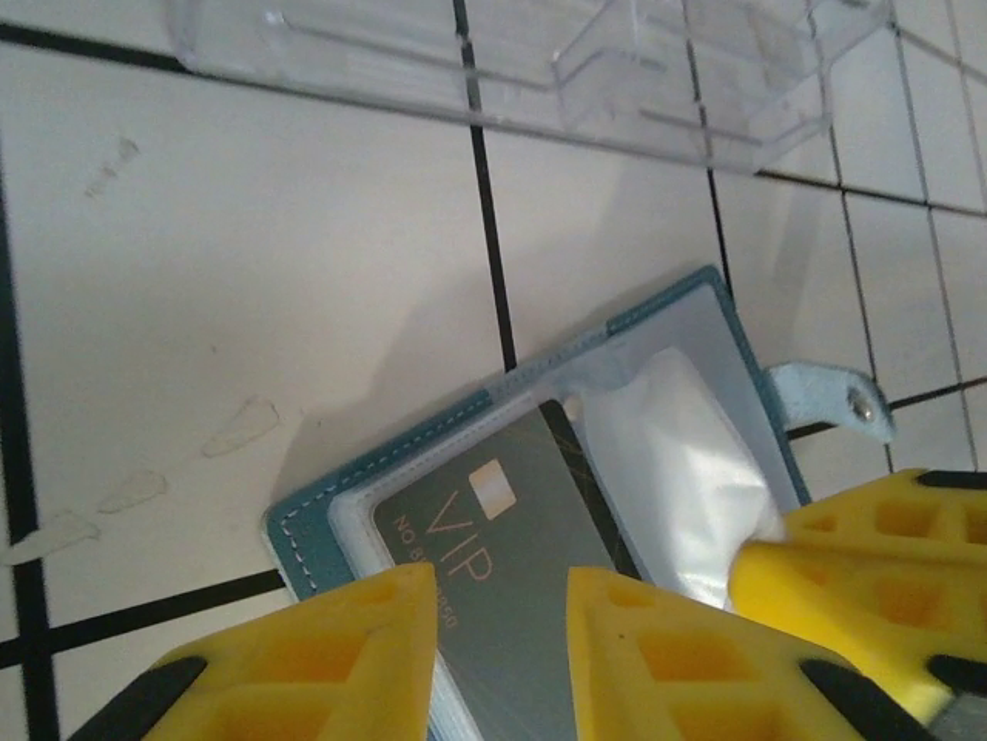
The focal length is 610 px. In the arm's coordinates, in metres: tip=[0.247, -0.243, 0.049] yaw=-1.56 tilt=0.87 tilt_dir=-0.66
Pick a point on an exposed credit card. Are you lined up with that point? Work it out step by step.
Exposed credit card: at (494, 533)
Spot straight below the gripper: (399, 571)
Offset right in the picture: about 0.021 m
Offset up in the picture: about 0.007 m
Picture right, in the arm's axes = (cos(yaw), sin(yaw)) = (cos(-1.56), sin(-1.56)) = (0.011, -1.000)
Picture up, in the arm's axes = (-sin(yaw), cos(yaw)) = (1.000, 0.011)
Move = offset right * picture right + offset up * picture up = 0.021 * (0.011, -1.000) + 0.007 * (1.000, 0.011) = (0.007, -0.021) m
Target = tip + move = (0.247, -0.243) + (0.007, -0.021) = (0.254, -0.264) m
Distance to move = sqrt(0.007^2 + (-0.021)^2) = 0.022 m
Lined up (within 0.02 m)? 0.022 >= 0.02, so no
